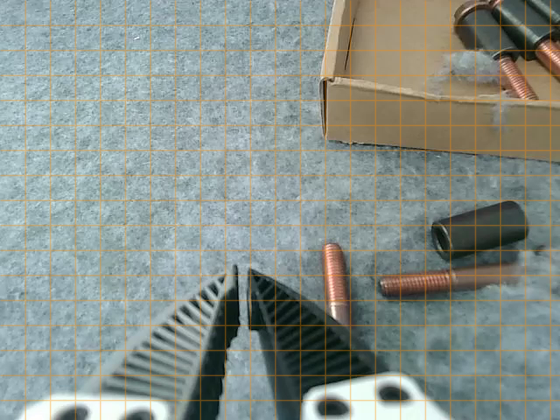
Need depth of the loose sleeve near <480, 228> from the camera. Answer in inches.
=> 6.2
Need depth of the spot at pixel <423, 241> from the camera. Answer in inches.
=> 6.7
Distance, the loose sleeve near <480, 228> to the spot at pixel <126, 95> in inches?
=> 8.3
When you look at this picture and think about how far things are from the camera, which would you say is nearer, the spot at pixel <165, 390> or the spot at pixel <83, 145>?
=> spot at pixel <165, 390>
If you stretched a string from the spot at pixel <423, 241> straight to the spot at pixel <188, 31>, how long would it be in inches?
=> 8.1
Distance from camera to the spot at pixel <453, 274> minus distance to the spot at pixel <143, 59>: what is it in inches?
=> -4.1
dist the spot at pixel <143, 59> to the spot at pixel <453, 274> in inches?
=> 8.9
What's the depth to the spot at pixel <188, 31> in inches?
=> 10.5
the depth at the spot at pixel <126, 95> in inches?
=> 9.7
